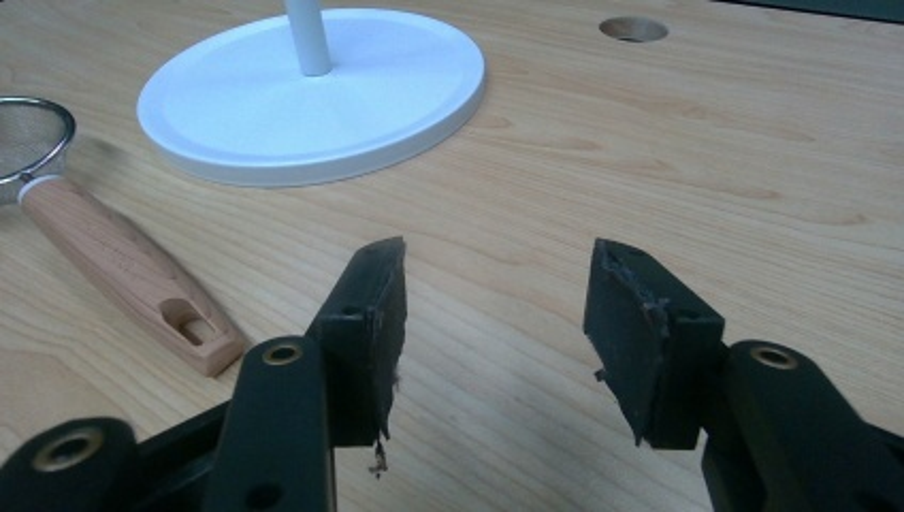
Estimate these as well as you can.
Operator: How wide is the wooden handle near (126, 265), so I know how far to open the claw? Use mm. Tell me briefly.
Robot: The wooden handle near (126, 265) has a width of 22mm.
Operator: Tell me how far into the scene the wooden handle near (126, 265) sits, measured from the camera. Use mm. Tell me briefly.
Robot: The estimated depth of the wooden handle near (126, 265) from the camera is 162mm.
